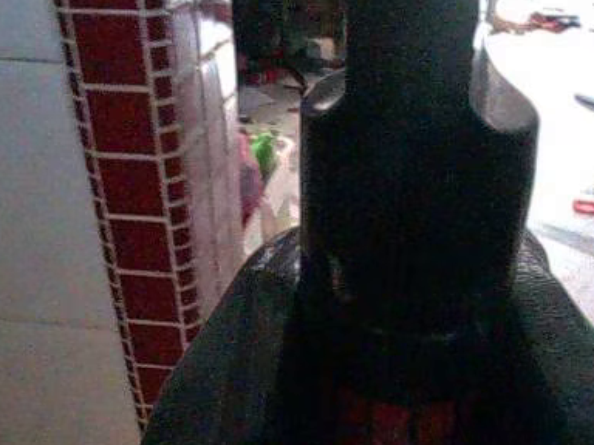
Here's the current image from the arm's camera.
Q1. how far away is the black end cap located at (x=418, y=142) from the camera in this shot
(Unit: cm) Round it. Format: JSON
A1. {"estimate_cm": 6}

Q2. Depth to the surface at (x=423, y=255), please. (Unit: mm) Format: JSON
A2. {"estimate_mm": 59}

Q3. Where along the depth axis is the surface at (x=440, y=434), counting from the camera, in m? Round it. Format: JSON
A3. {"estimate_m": 0.07}

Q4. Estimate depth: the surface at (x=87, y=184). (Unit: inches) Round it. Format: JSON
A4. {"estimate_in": 18}

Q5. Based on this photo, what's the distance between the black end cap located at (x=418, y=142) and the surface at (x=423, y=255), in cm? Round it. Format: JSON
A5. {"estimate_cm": 1}

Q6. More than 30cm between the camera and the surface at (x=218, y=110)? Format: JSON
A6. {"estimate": true}

